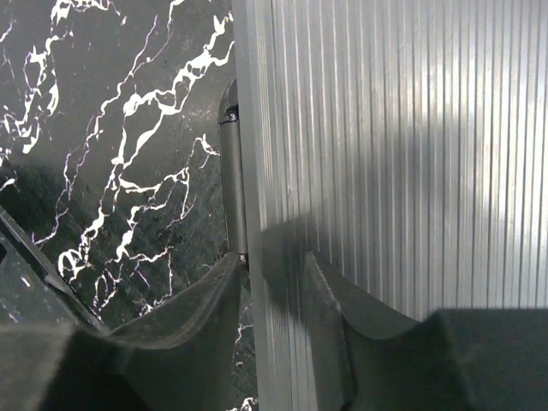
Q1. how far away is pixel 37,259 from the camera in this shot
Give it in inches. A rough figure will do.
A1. approx. 15 inches

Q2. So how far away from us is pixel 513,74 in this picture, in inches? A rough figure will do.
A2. approx. 5 inches

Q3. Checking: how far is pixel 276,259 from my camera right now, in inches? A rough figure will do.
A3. approx. 6 inches

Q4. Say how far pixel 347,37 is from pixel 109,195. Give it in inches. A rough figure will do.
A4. approx. 10 inches

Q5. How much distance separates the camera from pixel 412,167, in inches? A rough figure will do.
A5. approx. 5 inches

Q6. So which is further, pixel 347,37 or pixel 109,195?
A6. pixel 109,195

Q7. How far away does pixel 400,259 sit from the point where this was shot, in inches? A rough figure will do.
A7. approx. 5 inches

